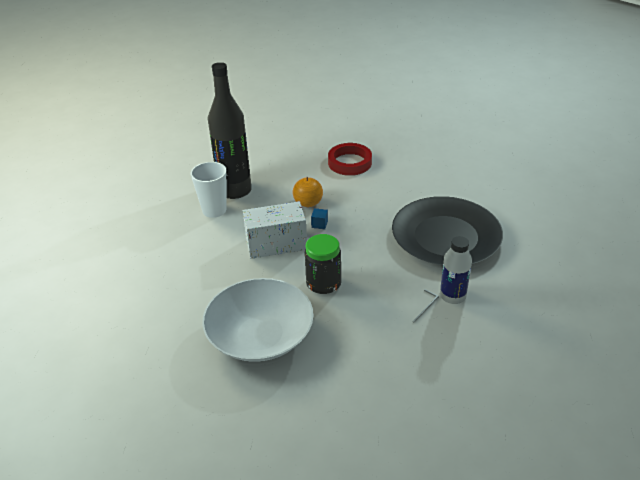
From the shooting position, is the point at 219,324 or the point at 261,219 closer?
the point at 219,324

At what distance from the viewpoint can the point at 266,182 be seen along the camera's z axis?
5.143ft

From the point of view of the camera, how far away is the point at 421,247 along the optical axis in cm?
137.3

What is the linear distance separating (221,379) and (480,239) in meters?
0.596

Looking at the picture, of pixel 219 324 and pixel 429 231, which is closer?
pixel 219 324

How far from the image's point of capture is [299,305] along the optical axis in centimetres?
122.6

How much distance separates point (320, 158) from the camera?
5.375ft

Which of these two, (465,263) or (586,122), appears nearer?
(465,263)

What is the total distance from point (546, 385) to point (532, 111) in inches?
35.48

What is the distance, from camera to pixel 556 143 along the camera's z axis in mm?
1663

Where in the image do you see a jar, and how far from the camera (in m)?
(323, 264), 1.229 m

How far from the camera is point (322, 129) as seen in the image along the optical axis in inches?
68.51

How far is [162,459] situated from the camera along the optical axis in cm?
102.5

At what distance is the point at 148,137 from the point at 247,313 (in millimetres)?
695

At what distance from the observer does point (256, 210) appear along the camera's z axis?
4.466 feet

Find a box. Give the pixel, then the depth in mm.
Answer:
(275, 229), 1332 mm

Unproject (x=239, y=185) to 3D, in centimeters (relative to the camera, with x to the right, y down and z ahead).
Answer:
(-17.7, -12.0, 150.4)

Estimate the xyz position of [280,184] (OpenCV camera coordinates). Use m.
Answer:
(-0.090, -0.127, 1.560)

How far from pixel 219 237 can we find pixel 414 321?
1.485ft
